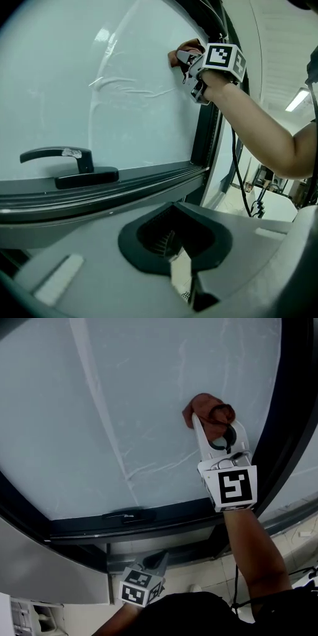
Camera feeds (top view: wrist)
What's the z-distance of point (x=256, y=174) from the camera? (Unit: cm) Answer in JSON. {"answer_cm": 190}
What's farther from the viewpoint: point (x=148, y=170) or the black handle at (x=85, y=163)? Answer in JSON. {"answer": "point (x=148, y=170)"}
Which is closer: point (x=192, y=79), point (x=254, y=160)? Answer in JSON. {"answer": "point (x=192, y=79)"}
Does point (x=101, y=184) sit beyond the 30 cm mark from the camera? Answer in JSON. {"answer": false}
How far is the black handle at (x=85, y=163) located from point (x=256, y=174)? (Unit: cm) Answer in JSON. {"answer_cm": 352}
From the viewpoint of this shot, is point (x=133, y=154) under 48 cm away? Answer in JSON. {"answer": true}
